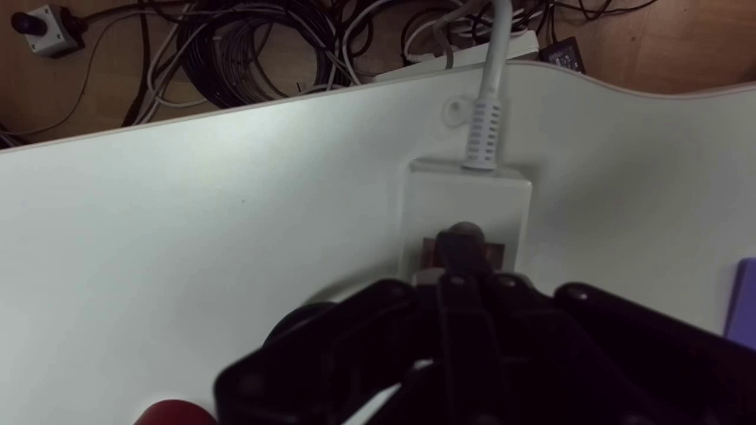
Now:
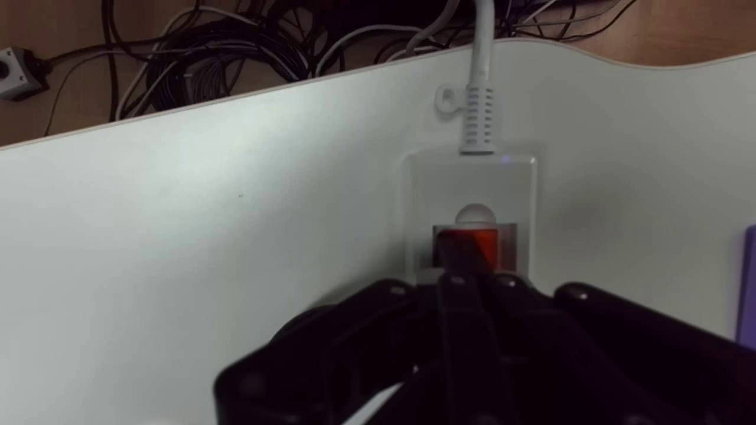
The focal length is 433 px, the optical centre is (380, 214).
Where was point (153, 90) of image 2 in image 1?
[183, 52]
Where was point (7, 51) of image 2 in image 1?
[44, 8]
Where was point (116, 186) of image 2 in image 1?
[134, 186]
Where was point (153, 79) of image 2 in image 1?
[183, 41]
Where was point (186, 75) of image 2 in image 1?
[215, 38]
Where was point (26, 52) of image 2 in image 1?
[63, 9]
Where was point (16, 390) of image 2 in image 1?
[50, 358]
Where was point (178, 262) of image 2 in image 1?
[190, 257]
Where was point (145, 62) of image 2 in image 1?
[176, 24]
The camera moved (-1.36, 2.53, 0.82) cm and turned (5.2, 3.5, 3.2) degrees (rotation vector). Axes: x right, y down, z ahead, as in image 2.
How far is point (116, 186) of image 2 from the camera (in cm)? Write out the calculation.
In image 1: (134, 186)
Lens distortion: small
With the camera's turn undone = (134, 186) rotated by (-5.2, -3.5, -3.2) degrees = (98, 240)
Parallax in y = 240 - 186 = 54 px
Pixels from centre = 240 - 214 = 26 px
Depth = (focal length * move down - pixels from centre * move ahead) / parallax = (433 * 2.53 - 26 * 0.82) / 54 = (1095.49 - 21.32) / 54 = 1074.17 / 54 = 19.9 cm
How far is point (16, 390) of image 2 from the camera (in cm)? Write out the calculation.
In image 1: (50, 358)
Lens distortion: small
With the camera's turn undone = (50, 358) rotated by (-5.2, -3.5, -3.2) degrees = (3, 433)
Parallax in y = 433 - 390 = 43 px
Pixels from centre = 433 - 214 = 219 px
Depth = (focal length * move down - pixels from centre * move ahead) / parallax = (433 * 2.53 - 219 * 0.82) / 43 = (1095.49 - 179.58) / 43 = 915.91 / 43 = 21.3 cm
